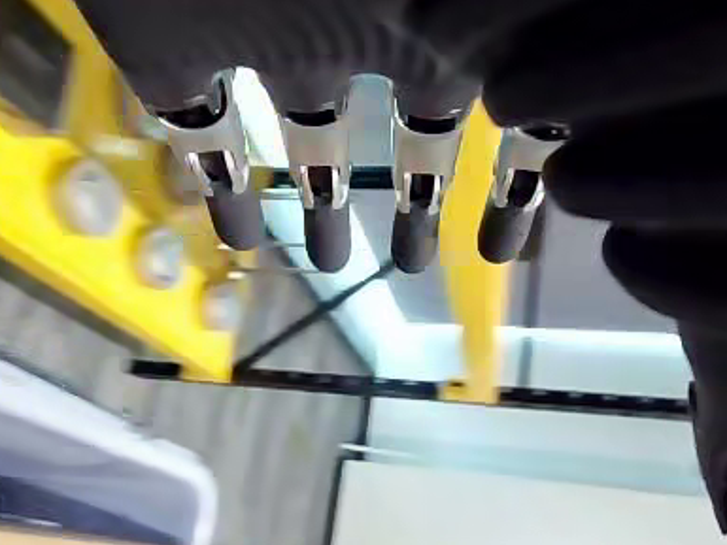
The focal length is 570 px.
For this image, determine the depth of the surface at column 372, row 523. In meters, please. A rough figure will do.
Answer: About 2.18 m.
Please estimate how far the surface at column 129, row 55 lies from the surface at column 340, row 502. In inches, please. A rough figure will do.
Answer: About 93 in.
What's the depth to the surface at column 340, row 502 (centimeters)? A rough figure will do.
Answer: About 224 cm.
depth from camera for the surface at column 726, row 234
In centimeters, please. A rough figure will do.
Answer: About 6 cm.
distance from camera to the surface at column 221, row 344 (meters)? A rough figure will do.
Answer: About 1.03 m.
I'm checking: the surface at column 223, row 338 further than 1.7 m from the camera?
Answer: No.
